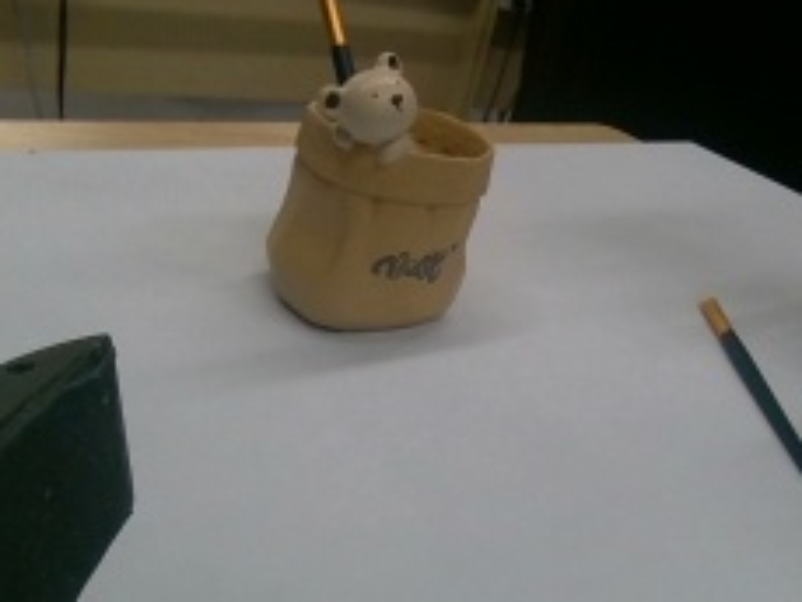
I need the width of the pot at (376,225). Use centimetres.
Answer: 7.3 centimetres
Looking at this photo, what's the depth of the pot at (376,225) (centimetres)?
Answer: 28.3 centimetres
